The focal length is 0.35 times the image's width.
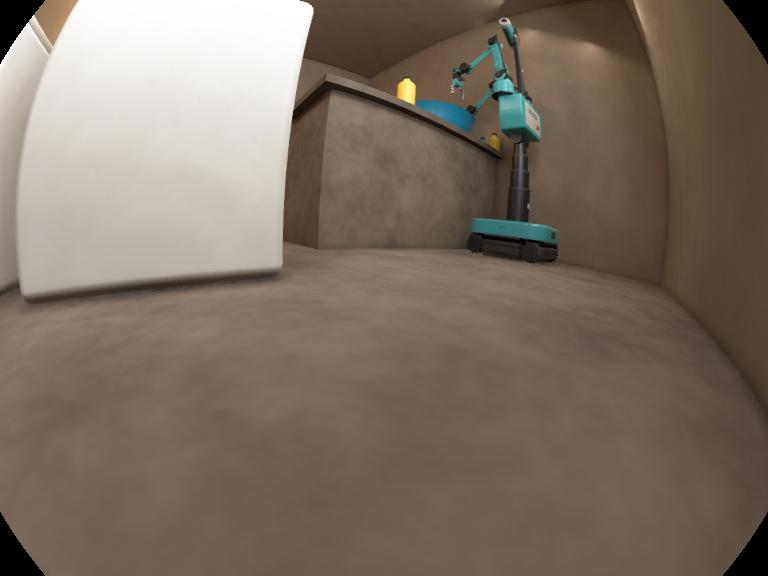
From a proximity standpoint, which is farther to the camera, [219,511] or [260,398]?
[260,398]

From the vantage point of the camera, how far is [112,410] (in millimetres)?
115

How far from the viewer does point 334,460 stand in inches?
5.34

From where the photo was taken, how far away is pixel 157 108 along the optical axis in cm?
30.8

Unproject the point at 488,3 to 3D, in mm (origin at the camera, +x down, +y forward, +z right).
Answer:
(-2752, 1379, 1011)

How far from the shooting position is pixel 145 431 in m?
0.114

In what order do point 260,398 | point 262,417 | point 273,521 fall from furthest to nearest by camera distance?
point 260,398 → point 262,417 → point 273,521

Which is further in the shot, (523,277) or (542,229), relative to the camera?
(542,229)

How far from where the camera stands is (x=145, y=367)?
0.182m

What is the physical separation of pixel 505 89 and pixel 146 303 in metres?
2.050

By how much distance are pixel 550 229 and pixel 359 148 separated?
1223mm

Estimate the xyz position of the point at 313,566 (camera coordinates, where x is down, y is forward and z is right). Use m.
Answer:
(0.120, 0.067, -0.030)

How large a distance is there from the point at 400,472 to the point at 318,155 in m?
1.353

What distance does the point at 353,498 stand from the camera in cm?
11.0

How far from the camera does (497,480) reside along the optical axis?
12.0cm

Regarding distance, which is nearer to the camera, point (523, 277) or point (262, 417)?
point (262, 417)

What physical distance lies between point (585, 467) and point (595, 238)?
204.9 cm

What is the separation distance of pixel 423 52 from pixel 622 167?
8.971ft

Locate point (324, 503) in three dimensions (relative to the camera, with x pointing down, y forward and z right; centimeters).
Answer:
(11.1, 10.4, -3.1)

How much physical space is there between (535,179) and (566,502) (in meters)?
2.309

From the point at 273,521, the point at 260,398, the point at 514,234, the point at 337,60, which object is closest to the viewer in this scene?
the point at 273,521

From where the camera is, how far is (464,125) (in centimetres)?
168.1

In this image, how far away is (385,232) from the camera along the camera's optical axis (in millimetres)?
1489
